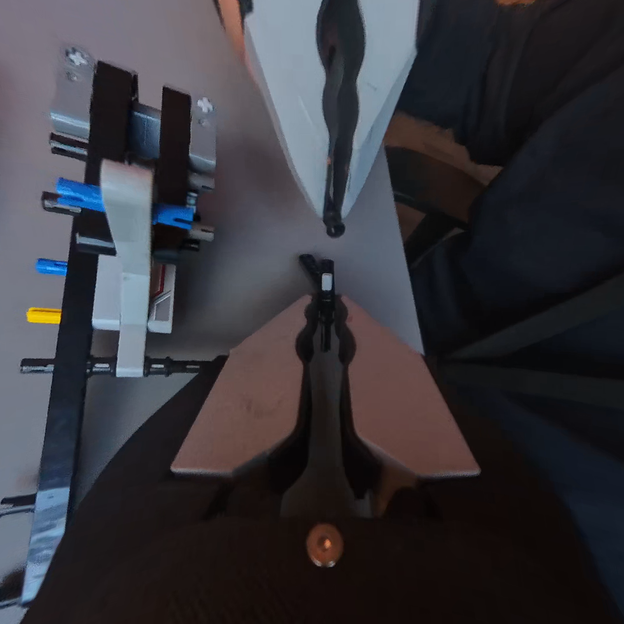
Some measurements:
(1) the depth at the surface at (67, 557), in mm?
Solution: 52 mm from the camera.
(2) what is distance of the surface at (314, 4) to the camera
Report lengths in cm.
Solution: I'd say 10.6 cm.
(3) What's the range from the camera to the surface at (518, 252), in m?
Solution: 0.218 m or so.
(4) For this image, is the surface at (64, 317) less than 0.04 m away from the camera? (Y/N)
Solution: N
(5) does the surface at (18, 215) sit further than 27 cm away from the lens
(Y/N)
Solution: N
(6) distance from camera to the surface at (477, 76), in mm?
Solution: Maybe 293 mm.
